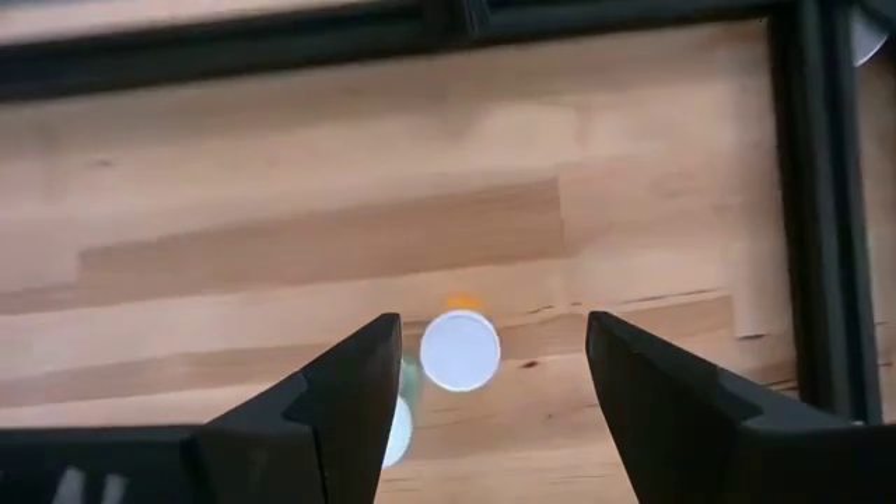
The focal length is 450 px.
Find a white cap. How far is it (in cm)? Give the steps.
Position in the image: (458, 345)
Opposite edges: (459, 310), (459, 391)
Size in pixels = 391 - 310 = 81 px
Physical size ≈ 2.6 cm
Distance from the camera = focal length × physical size / size in pixels = 450 × 2.6 / 81 = 14.4 cm
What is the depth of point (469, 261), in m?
0.213
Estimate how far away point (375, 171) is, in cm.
21.2
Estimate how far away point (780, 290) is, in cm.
21.0
